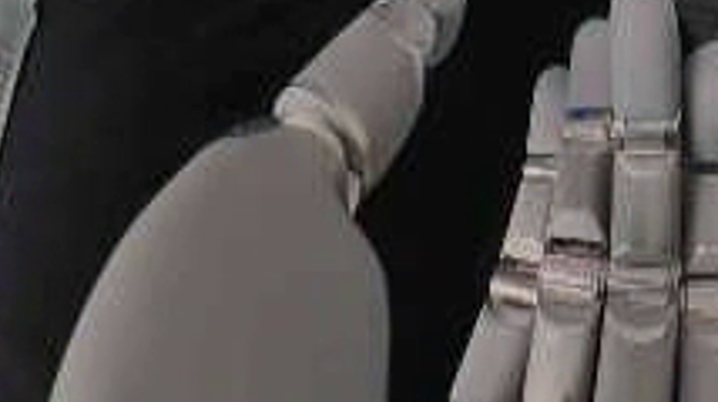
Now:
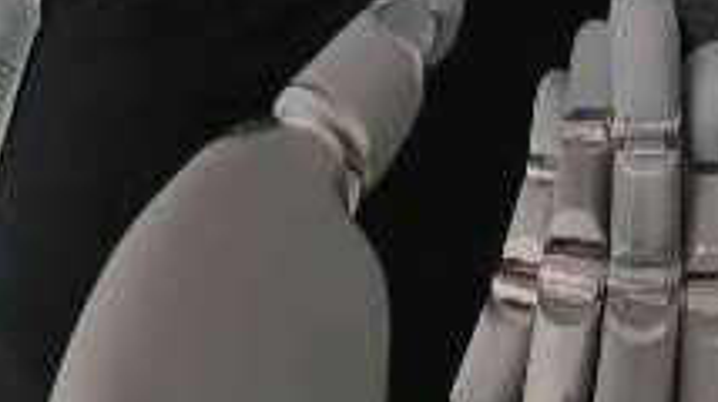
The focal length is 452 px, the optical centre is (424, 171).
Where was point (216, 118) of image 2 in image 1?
[215, 116]
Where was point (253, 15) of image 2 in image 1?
[248, 8]
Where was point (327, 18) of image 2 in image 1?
[322, 10]
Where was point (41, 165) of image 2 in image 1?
[40, 165]
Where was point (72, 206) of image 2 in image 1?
[70, 203]
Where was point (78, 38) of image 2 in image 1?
[75, 37]
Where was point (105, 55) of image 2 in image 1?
[102, 53]
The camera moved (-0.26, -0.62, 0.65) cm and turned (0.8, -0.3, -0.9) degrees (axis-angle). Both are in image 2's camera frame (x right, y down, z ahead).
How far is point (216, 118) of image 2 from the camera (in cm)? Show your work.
In image 1: (215, 116)
Lens distortion: too large to triangulate
Estimated depth ≈ 90.2 cm
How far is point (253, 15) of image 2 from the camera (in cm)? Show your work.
In image 1: (248, 8)
Lens distortion: too large to triangulate
Estimated depth ≈ 96.9 cm
